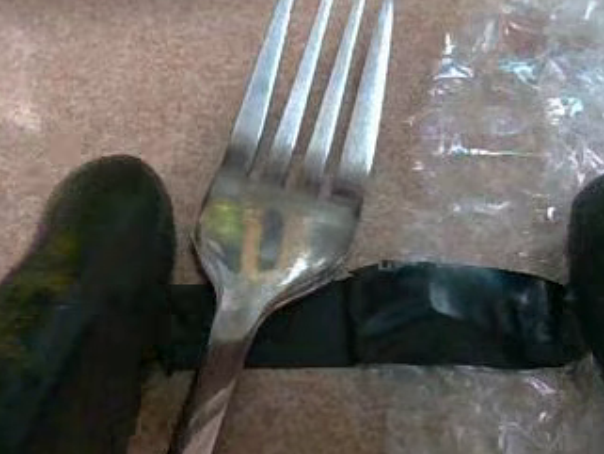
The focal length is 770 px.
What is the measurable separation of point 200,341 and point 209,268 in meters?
0.012

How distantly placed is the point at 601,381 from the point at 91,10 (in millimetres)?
112

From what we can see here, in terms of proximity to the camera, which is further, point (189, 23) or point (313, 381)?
point (189, 23)

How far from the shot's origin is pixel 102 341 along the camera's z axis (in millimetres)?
74

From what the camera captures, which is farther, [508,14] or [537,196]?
[508,14]

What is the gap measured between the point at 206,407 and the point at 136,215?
1.06 inches

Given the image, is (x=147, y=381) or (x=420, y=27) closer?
(x=147, y=381)

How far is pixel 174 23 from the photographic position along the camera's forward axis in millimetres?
145

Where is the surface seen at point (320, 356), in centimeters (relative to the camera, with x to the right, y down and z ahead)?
(0.3, 1.7, 10.3)

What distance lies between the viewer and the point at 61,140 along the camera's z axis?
127 mm

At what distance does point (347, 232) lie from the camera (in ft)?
0.374

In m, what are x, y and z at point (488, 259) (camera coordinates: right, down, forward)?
(0.027, 0.005, 0.110)

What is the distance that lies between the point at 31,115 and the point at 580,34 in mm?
95

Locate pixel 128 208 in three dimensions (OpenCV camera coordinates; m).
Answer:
(-0.021, -0.002, 0.092)

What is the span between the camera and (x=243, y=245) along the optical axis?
114mm

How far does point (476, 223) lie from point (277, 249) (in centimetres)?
3.0

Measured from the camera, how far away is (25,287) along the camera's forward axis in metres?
0.073

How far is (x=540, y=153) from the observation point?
0.114 meters

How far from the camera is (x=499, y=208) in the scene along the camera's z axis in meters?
0.113

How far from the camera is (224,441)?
9.8 cm

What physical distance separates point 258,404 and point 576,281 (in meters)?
0.045
